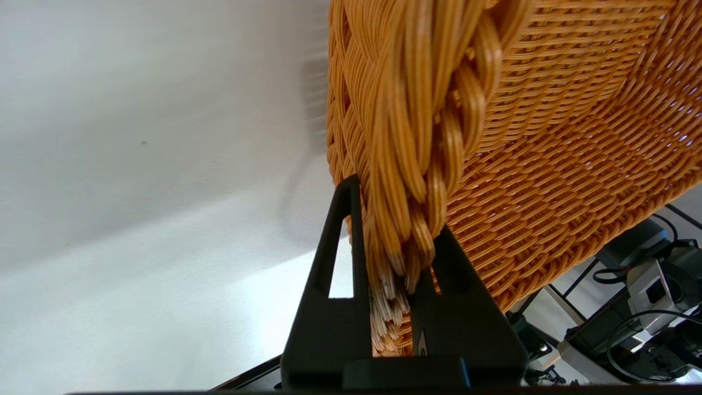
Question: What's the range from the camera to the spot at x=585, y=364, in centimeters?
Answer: Roughly 69.2 centimeters.

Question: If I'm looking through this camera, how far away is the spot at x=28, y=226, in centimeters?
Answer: Roughly 14.4 centimeters.

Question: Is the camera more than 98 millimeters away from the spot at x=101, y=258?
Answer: Yes.

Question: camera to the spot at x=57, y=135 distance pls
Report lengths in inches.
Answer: Roughly 5.0 inches.

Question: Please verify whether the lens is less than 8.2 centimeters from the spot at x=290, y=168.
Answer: No.

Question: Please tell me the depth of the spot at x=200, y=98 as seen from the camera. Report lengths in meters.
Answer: Roughly 0.144 meters.

